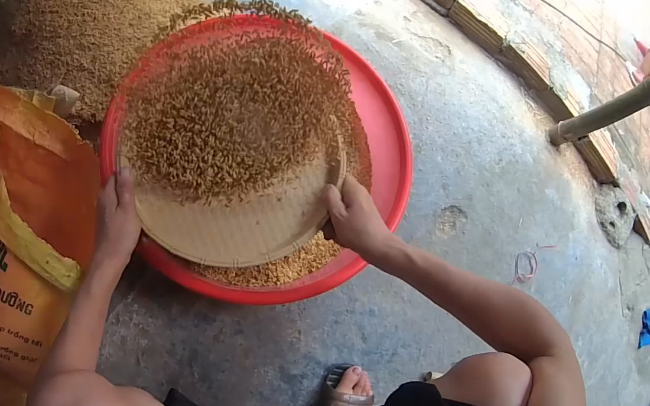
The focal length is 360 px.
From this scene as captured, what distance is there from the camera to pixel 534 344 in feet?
0.987

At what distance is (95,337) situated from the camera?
30.5 cm

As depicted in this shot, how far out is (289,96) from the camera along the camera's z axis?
33.9 centimetres

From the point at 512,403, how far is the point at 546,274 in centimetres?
64.7

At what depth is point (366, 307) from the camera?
62.4 cm

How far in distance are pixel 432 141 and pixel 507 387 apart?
58.2 centimetres

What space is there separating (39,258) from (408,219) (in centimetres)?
60.8

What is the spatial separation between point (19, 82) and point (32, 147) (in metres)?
0.181

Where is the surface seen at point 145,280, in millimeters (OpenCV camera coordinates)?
(-296, 130, 542)

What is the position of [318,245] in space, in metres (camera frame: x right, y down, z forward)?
(-0.009, 0.064, 0.545)

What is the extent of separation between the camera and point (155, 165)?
0.339 metres

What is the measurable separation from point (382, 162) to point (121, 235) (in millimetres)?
427

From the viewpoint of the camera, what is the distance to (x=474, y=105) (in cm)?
82.2

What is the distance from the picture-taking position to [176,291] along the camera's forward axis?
551 millimetres

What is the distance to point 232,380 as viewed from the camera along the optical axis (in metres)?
0.532

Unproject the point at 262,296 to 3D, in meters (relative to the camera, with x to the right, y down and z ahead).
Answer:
(-0.079, 0.121, 0.457)

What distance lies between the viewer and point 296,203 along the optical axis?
42.9 cm

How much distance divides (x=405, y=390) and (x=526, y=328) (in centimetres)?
13.8
